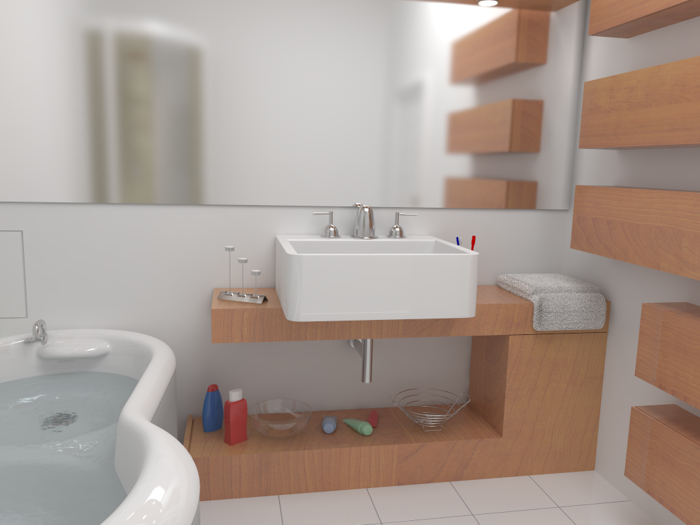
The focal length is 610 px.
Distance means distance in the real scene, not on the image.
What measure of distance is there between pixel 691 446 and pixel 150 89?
7.05 ft

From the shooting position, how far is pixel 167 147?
7.54ft

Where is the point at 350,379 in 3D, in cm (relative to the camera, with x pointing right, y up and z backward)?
(0, -50, -260)

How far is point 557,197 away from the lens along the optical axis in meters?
2.64

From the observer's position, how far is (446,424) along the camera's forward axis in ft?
8.14

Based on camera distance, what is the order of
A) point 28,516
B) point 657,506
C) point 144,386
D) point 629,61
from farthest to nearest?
point 629,61 > point 657,506 > point 144,386 > point 28,516

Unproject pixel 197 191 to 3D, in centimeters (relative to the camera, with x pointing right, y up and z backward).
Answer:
(-59, 28, -234)

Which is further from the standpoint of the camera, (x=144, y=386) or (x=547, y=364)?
(x=547, y=364)

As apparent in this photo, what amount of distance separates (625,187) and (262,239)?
1.36 meters

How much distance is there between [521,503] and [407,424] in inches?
20.3

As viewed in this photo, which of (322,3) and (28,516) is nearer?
(28,516)

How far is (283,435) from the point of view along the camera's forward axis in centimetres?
226

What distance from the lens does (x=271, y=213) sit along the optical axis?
242 centimetres

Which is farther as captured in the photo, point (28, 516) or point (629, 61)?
point (629, 61)

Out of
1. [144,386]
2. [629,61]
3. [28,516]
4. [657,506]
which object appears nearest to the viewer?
[28,516]

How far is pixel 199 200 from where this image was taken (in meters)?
2.35

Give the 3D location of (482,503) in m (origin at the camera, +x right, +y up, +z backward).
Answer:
(0.49, -0.88, -2.22)

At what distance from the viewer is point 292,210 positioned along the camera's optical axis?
244 cm

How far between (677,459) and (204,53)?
2.10 m

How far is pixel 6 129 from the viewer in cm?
218

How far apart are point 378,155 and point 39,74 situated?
1.28m

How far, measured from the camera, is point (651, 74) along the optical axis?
74.8 inches

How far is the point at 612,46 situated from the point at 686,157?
63cm
